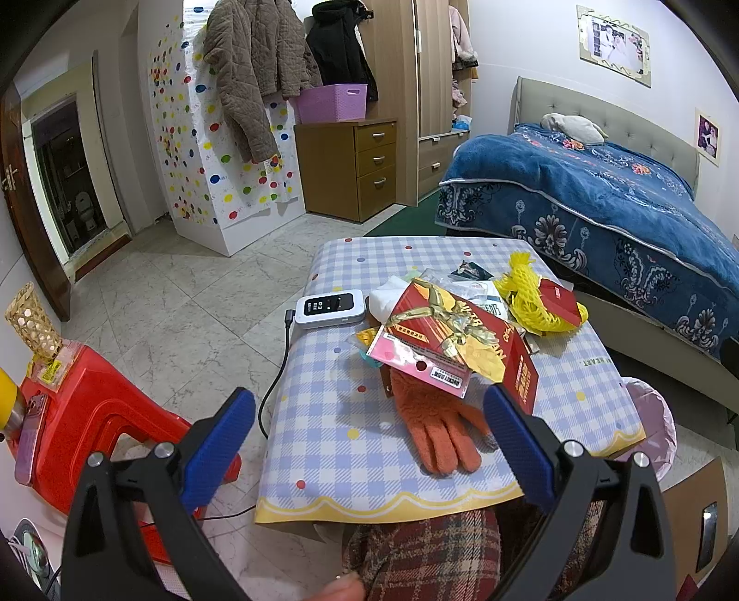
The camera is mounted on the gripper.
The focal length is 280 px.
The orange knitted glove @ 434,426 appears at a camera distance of 0.256 m.
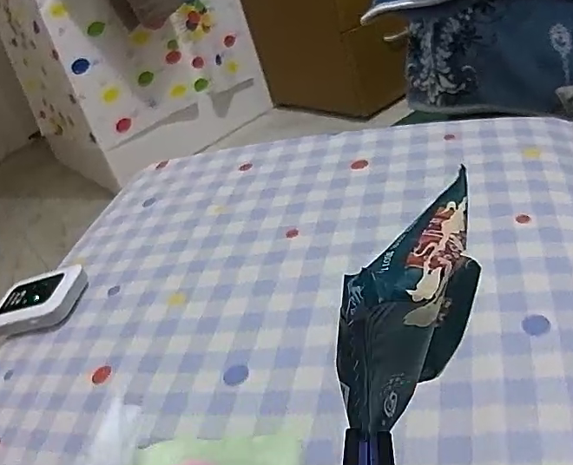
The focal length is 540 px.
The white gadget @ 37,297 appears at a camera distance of 0.397 m.
